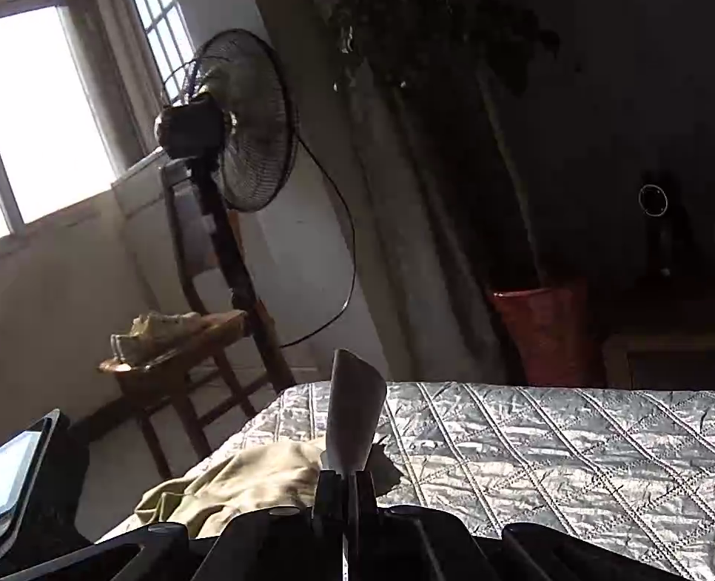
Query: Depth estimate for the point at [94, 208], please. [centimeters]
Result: 231.2 centimeters.
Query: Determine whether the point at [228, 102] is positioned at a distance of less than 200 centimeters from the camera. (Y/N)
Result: Y.
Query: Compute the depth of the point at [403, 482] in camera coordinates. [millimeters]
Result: 517 millimeters.
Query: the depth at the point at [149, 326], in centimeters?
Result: 138.3 centimeters.
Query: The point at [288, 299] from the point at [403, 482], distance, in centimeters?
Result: 98.0 centimeters.
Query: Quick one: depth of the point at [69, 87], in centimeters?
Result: 233.7 centimeters.
